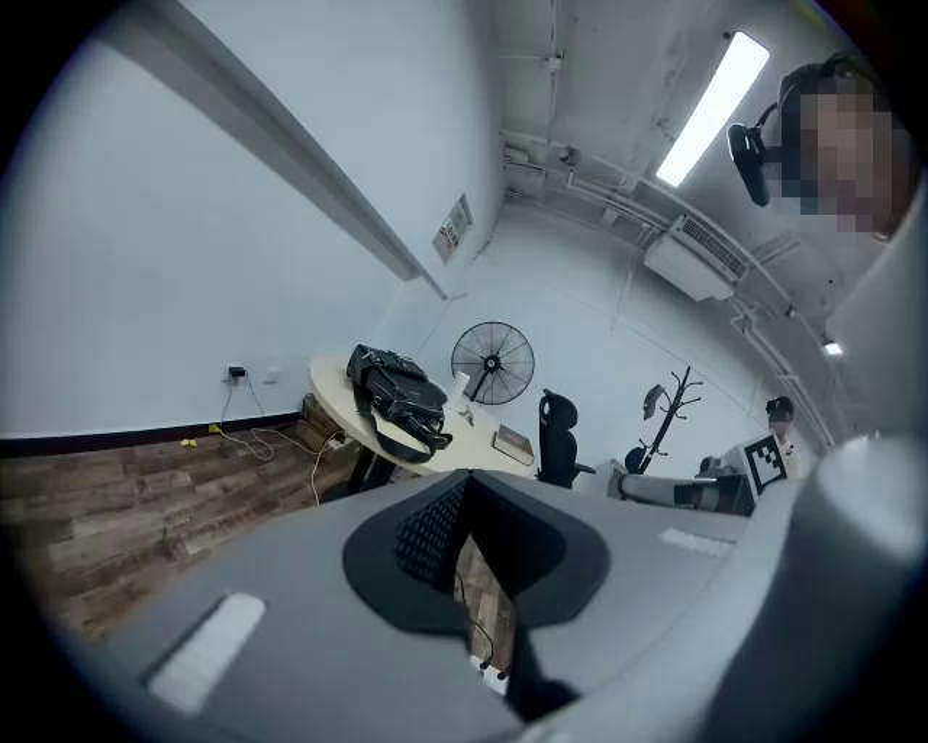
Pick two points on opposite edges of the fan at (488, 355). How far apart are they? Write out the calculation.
Actual span ~ 75.5 cm
Edge pixels: (473, 327), (514, 399)
Span in the image = sqrt((514 - 473)**2 + (399 - 327)**2) = 83 px
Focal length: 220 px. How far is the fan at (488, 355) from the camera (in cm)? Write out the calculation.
Depth = focal length * actual span / span in the image = 220 * 75.5 / 83 = 200.1 cm
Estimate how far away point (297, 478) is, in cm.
92.6
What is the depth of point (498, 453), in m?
0.732
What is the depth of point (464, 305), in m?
2.261
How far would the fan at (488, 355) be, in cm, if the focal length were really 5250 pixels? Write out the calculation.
Depth = focal length * actual span / span in the image = 5250 * 75.5 / 83 = 4775.6 cm
